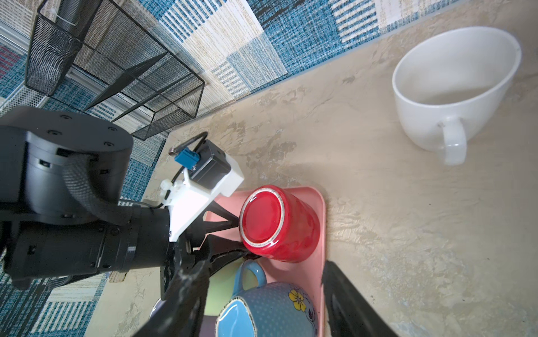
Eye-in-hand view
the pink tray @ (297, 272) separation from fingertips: 0.204 metres
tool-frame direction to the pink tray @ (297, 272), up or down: down
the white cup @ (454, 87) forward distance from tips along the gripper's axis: 0.171 metres
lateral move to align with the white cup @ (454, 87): 0.222 metres right
